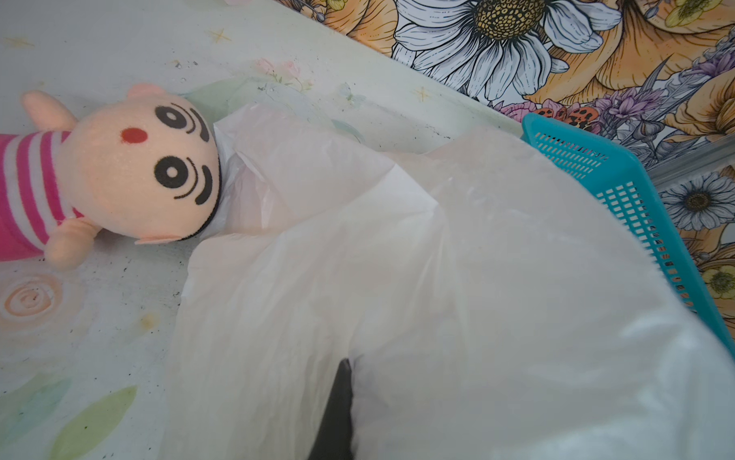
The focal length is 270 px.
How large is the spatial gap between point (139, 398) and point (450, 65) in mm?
618

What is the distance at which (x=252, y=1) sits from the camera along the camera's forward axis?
1.365 ft

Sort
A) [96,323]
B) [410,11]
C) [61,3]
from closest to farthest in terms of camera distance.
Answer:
[96,323], [61,3], [410,11]

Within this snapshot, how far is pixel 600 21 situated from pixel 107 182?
668mm

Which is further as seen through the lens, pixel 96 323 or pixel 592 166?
pixel 592 166

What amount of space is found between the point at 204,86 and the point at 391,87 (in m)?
0.292

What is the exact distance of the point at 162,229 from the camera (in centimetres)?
20.1

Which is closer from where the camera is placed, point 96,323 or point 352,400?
point 352,400

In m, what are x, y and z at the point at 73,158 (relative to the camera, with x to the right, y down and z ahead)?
(-0.199, -0.045, 0.175)

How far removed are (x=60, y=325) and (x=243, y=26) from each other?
0.401m

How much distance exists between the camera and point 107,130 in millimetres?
180

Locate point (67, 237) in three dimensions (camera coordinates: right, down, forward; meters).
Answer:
(-0.207, 0.005, 0.179)

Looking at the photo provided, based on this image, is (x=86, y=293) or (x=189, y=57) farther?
(x=189, y=57)

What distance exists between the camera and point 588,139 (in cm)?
43.5

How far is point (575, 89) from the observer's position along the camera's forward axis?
0.539m

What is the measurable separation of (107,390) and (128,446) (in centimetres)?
4.0

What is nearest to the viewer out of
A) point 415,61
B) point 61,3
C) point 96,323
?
point 96,323

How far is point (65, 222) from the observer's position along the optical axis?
18.2 cm

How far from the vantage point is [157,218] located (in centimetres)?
19.5

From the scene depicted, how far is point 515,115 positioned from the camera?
59.9 centimetres

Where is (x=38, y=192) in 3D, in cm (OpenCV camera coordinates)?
(-22.4, -2.4, 17.5)

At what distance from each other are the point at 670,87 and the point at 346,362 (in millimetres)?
763

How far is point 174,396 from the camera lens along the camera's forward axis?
19.3 centimetres
